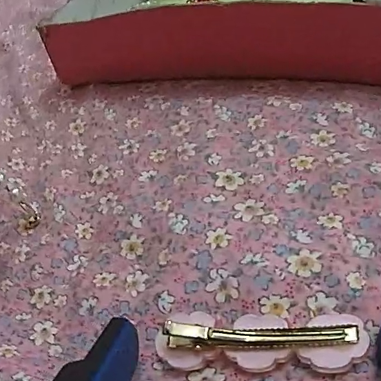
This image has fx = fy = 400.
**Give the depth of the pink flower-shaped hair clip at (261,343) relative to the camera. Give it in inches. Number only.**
4.3

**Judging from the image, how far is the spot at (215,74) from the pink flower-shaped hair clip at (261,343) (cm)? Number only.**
15.2

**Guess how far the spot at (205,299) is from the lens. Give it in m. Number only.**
0.131

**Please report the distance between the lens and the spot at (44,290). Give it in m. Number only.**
0.159

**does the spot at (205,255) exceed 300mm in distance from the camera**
No.

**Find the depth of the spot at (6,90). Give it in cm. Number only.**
28.7

